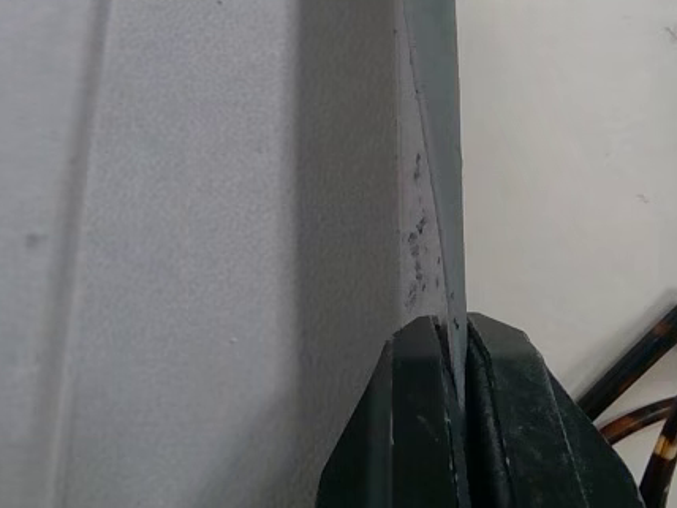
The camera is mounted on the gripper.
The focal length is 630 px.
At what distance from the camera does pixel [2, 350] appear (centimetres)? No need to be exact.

Looks like 11 centimetres.

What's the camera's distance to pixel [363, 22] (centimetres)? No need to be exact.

The camera is 13 centimetres from pixel [363, 22].

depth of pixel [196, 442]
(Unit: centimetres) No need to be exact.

10 centimetres.

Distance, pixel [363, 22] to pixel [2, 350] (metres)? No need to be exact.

I get 0.09 metres.

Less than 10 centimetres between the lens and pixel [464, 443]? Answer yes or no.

Yes

